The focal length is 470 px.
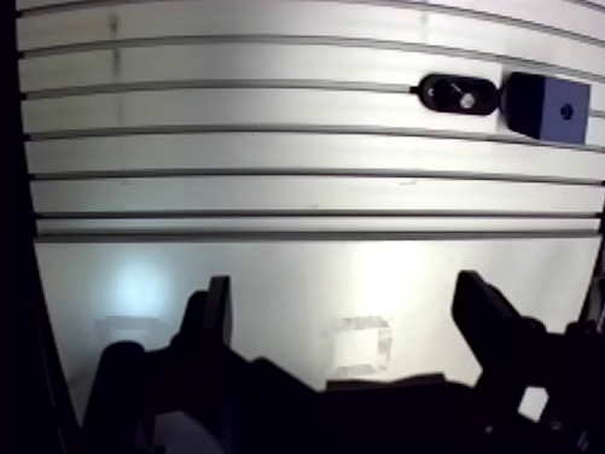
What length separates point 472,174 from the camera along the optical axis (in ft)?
1.826

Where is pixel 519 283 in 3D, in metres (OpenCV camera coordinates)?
(0.314, 0.079, 0.612)

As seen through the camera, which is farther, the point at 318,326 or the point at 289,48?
the point at 318,326

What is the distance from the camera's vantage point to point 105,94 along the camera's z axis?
0.466 meters

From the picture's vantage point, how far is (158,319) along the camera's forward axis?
556 mm

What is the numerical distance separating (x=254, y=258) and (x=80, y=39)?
1.069 ft

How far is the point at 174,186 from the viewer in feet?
1.682

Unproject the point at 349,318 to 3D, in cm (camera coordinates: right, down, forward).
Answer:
(6.2, 11.7, 59.1)

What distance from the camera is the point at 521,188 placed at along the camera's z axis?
568mm

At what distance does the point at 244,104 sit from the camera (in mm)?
491

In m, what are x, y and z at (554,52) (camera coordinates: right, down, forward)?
(0.332, -0.225, 0.507)

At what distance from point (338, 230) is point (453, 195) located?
153 mm

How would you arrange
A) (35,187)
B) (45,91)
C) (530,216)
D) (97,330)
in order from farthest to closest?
(530,216)
(97,330)
(35,187)
(45,91)

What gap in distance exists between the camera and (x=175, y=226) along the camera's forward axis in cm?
53.0

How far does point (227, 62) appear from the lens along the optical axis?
18.57 inches

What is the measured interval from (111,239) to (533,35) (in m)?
0.580

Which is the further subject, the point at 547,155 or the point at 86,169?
the point at 547,155

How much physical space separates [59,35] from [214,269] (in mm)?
331

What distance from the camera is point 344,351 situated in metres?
0.611

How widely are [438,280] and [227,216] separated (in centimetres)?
28.5

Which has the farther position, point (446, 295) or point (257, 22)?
point (446, 295)

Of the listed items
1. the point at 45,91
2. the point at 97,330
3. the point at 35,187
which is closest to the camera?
the point at 45,91

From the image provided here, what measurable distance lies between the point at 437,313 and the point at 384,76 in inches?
12.61
